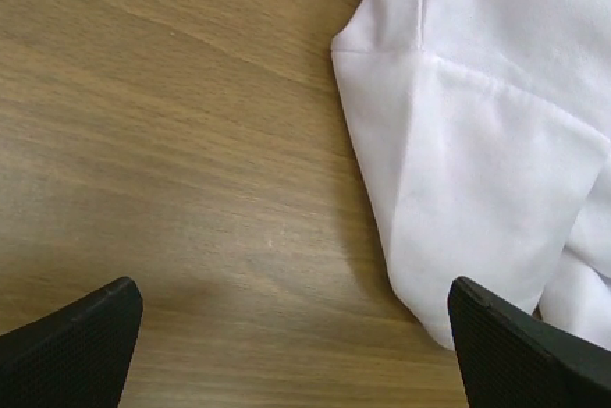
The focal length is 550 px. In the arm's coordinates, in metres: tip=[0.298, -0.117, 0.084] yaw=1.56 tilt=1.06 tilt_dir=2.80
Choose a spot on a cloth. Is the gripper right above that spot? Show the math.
Cloth: pixel (556, 148)
Where the gripper would land: (206, 287)
Offset right in the picture ≈ 0.129 m
Offset up in the picture ≈ 0.056 m
Picture right, in the arm's axes = (cos(yaw), sin(yaw)) = (cos(1.56), sin(1.56)) = (0.011, 1.000)
Picture up, in the arm's axes = (-sin(yaw), cos(yaw)) = (-1.000, 0.011)
Move = offset right × picture right + offset up × picture up = 0.129 × (0.011, 1.000) + 0.056 × (-1.000, 0.011) = (-0.055, 0.130) m
Goal = tip + move = (0.298, -0.117) + (-0.055, 0.130) = (0.243, 0.013) m
Length of the move = √((-0.055)² + 0.130²) = 0.141 m
Lined up (within 0.02 m)? 0.141 ≥ 0.02, so no
